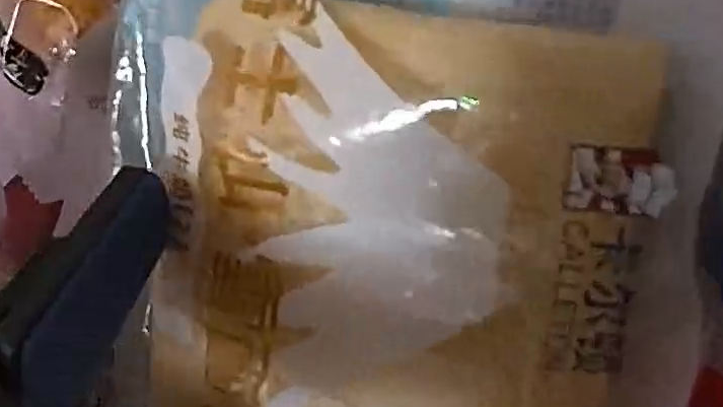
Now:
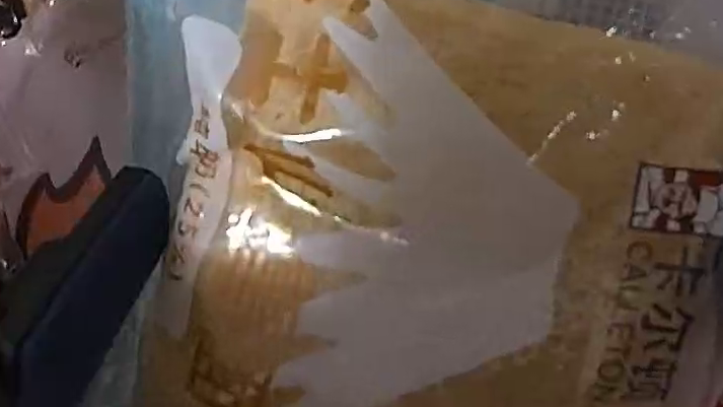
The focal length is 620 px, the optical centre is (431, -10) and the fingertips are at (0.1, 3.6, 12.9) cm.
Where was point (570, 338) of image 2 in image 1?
[516, 315]
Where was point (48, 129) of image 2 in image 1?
[81, 170]
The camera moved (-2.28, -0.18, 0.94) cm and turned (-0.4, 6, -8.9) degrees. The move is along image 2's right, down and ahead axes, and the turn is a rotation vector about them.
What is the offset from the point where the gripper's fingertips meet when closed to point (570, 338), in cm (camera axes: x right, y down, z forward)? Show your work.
In image 1: (516, 315)
Lens distortion: too large to triangulate
Estimated depth ≈ 8.2 cm
Right of the camera ≈ 2.1 cm
Down from the camera ≈ 5.3 cm
From the fingertips = (right, down, depth) - fingertips = (2.1, 5.3, 8.2) - (0.1, 3.6, 12.9) = (2.0, 1.7, -4.7) cm
Would the fingertips close on that exact spot? no
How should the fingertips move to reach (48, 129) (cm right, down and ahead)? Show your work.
In image 1: (81, 170)
Lens distortion: large, but it has little effect on this depth
Without the rotation = (81, 170) rotated by (0.4, -6, 8.9) degrees = (-35, 113)
Disparity in x = -35 - 48 = -83 px
Pixels from centre = -35 - 431 = -466 px
Depth = (focal length × move right - pixels from centre × move ahead) / disparity = (620 × (-2.28) - (-466) × 0.94) / (-83) = (-1413.6 - (-438.04)) / (-83) = -975.56 / (-83) = 11.8 cm
Right of the camera ≈ -8.7 cm
Down from the camera ≈ 3.1 cm
From the fingertips = (right, down, depth) - fingertips = (-8.7, 3.1, 11.8) - (0.1, 3.6, 12.9) = (-8.8, -0.5, -1.1) cm
Would the fingertips close on that exact spot? no
